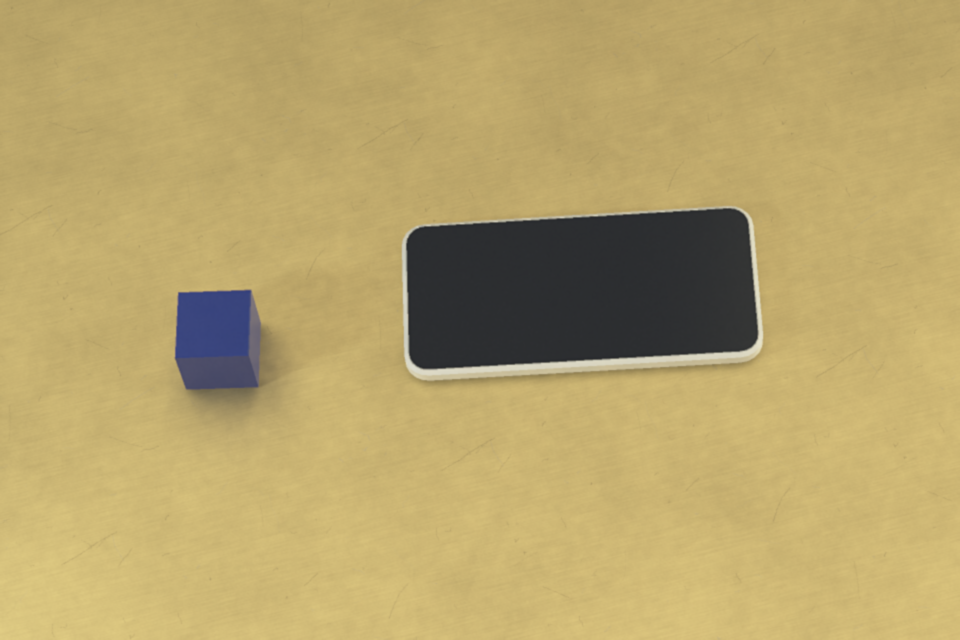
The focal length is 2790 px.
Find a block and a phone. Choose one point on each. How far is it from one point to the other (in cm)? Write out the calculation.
Block: at (218, 339), depth ≈ 119.2 cm
Phone: at (581, 293), depth ≈ 121.8 cm
Difference in the image plane ≈ 15.7 cm
Depth difference = 121.8 − 119.2 = 2.6 cm
Total distance = √(difference in the image plane² + depth difference²) = √(15.7² + 2.6²) = 15.9 cm
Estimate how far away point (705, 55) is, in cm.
127.9
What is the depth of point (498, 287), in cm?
122.1
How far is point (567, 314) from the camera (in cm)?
121.3
